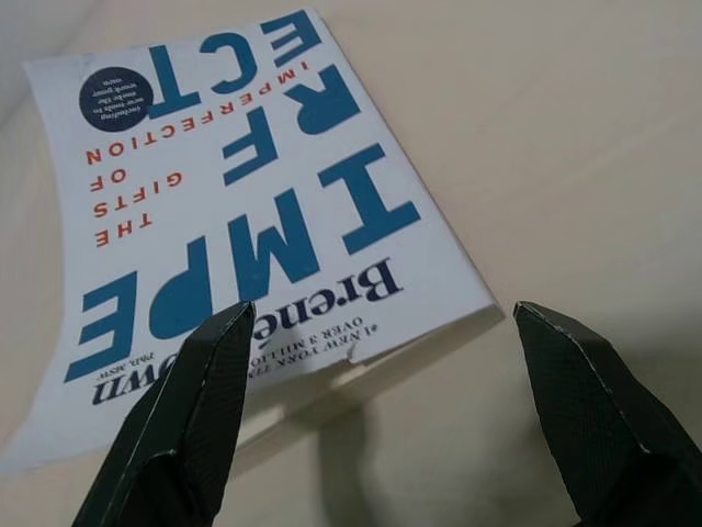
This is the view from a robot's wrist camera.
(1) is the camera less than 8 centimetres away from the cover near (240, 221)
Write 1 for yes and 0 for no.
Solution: 0
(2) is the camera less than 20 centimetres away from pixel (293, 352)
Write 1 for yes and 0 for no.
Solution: 1
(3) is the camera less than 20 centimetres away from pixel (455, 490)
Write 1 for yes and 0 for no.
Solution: 1
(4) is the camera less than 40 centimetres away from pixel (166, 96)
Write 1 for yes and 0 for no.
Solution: 1
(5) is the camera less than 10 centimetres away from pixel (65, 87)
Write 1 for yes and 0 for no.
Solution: 0
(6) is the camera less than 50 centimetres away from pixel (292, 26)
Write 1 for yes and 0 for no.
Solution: 1
